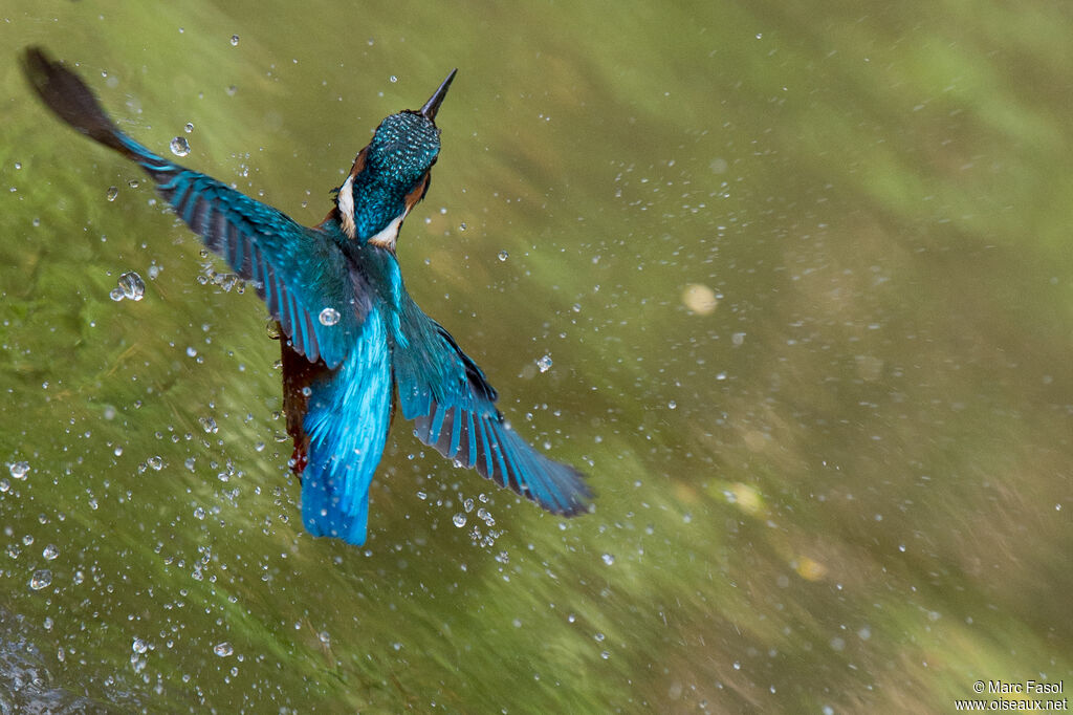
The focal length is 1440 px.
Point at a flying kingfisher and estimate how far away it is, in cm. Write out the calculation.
Pixel: (345, 313)
Edge pixels: (36, 47), (564, 516)
Size in pixels = √((564 - 36)² + (516 - 47)²) = 706 px
True size ≈ 23.0 cm
Depth = focal length · true size / size in pixels = 1440 · 23.0 / 706 = 46.9 cm
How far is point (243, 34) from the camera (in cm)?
55.4
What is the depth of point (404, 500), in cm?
59.0
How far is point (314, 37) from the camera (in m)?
0.553
